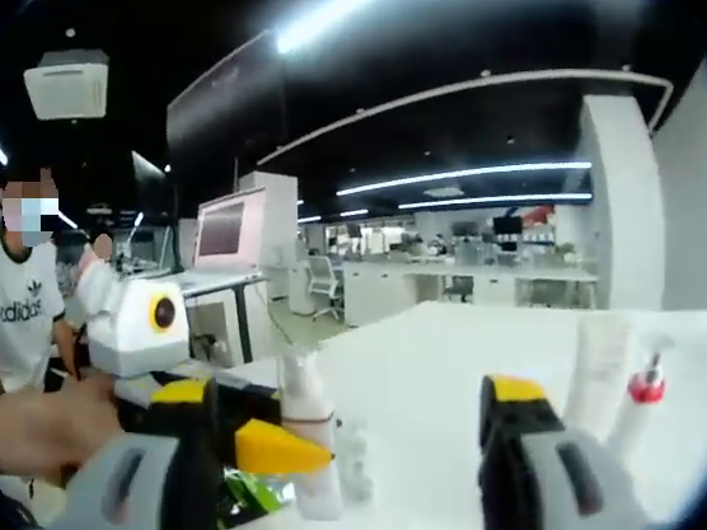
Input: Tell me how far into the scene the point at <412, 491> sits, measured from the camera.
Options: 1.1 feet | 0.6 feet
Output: 0.6 feet
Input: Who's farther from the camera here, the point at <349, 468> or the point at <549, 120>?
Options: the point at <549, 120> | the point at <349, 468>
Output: the point at <549, 120>
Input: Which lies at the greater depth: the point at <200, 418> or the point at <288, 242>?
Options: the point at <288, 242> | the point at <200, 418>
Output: the point at <288, 242>
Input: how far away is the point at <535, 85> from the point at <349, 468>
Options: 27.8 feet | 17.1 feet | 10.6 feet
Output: 10.6 feet
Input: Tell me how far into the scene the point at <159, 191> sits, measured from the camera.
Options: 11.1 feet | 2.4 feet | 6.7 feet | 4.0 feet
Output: 4.0 feet
